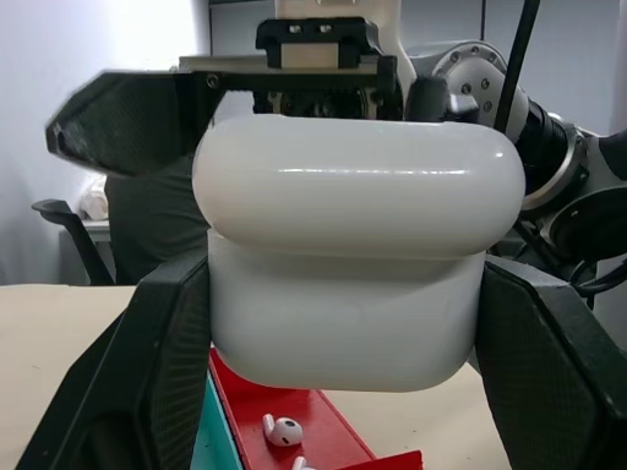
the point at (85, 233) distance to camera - 36.1 inches
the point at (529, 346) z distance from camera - 2.8 inches
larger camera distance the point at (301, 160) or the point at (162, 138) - The point at (162, 138)
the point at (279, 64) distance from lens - 6.0 inches
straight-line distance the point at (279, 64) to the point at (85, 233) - 34.7 inches
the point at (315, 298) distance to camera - 3.3 inches
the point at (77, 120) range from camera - 4.4 inches
